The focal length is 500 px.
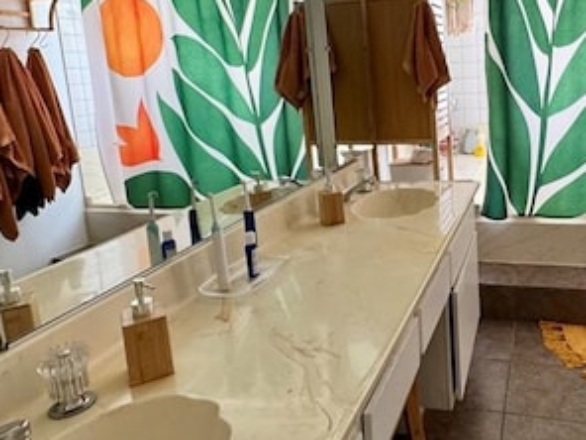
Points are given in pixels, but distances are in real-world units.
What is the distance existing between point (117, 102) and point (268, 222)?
0.63 meters

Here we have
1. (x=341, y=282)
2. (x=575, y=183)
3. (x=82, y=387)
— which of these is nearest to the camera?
(x=82, y=387)

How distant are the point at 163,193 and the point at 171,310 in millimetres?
295

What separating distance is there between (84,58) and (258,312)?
0.68 metres

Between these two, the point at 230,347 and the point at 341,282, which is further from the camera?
the point at 341,282

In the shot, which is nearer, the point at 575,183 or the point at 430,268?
the point at 430,268

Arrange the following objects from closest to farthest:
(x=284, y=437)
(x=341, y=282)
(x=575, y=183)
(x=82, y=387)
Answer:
(x=284, y=437) → (x=82, y=387) → (x=341, y=282) → (x=575, y=183)

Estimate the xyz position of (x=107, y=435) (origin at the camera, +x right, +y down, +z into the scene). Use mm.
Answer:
(-274, 331, 978)

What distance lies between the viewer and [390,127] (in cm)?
236

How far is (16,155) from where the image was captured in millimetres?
1066

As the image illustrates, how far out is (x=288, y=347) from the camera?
1.10 metres

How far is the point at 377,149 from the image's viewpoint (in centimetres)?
246

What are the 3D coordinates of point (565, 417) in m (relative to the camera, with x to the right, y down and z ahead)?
(1.06, 0.76, 1.90)

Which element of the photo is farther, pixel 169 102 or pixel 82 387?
pixel 169 102

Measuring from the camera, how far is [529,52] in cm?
236

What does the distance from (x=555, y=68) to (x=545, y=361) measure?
1.44m

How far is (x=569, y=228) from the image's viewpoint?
101 inches

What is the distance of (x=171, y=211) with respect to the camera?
1.44 meters

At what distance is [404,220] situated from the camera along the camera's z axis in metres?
1.77

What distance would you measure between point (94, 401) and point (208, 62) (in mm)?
951

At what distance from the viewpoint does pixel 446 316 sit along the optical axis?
65.5 inches

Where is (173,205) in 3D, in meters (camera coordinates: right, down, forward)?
(-0.29, -0.05, 1.45)

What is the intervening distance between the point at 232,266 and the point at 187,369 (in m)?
0.46
